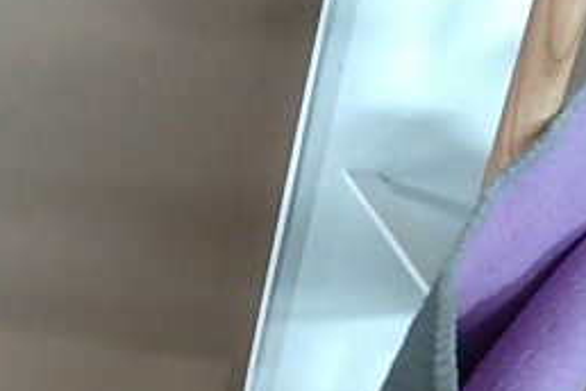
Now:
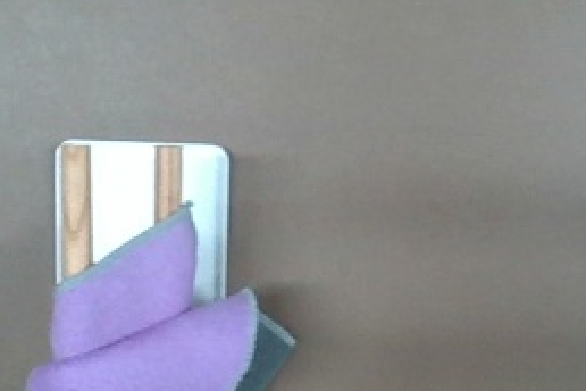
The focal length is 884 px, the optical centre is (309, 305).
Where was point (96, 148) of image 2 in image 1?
out of view
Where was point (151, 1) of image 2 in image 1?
out of view
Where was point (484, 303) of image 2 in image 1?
out of view
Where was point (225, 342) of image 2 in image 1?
out of view
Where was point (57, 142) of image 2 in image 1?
out of view
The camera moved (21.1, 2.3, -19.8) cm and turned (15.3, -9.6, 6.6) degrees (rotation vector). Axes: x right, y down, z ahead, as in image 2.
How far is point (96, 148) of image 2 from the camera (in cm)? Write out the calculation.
In image 1: out of view, so can't triangulate
Estimated depth: about 54.1 cm
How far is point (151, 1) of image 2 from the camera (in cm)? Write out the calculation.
In image 1: out of view, so can't triangulate
Estimated depth: about 53.0 cm
